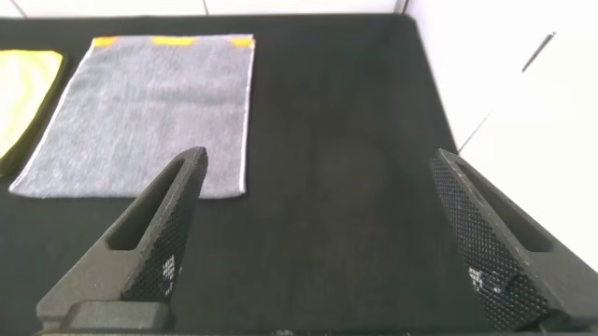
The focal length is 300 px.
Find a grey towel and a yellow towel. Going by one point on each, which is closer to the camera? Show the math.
Grey towel: pixel (154, 101), depth: about 50.5 cm
Yellow towel: pixel (30, 68), depth: about 56.1 cm
Depths: 50.5 < 56.1
Closer: grey towel
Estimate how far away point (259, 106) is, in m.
0.509
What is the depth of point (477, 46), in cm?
40.9
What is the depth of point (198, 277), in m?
0.369
